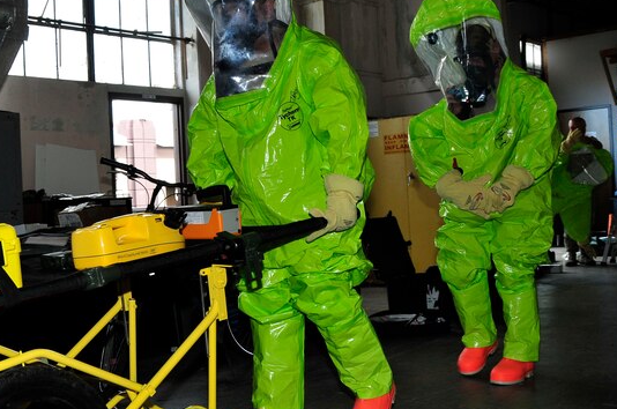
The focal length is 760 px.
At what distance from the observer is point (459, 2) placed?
3.50m

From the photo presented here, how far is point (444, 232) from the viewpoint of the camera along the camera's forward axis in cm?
360

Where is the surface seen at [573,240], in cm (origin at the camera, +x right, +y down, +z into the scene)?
(289, 39, 861)

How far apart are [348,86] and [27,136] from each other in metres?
4.94

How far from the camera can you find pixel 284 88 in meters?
2.64

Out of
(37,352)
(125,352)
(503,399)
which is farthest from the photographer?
(503,399)

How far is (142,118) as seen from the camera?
794cm

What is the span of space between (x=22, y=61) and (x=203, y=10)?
4724 millimetres

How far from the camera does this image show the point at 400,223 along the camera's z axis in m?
7.04

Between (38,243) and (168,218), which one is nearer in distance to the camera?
(168,218)

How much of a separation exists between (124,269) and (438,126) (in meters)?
2.02

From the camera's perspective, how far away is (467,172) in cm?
350

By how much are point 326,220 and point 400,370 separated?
5.33 feet

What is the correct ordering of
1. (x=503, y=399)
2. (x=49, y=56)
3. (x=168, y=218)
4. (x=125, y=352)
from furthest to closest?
(x=49, y=56)
(x=503, y=399)
(x=125, y=352)
(x=168, y=218)

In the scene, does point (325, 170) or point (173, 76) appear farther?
point (173, 76)

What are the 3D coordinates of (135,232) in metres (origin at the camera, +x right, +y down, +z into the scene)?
(-0.47, 0.08, 2.04)

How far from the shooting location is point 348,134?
255cm

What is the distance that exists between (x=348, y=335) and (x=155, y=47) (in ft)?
20.2

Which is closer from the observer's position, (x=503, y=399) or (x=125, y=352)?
(x=125, y=352)

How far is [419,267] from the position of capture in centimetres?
686

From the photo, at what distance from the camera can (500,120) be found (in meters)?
3.39

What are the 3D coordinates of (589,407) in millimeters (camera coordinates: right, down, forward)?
(1088, 787, 3091)

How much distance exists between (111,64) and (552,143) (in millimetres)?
5388
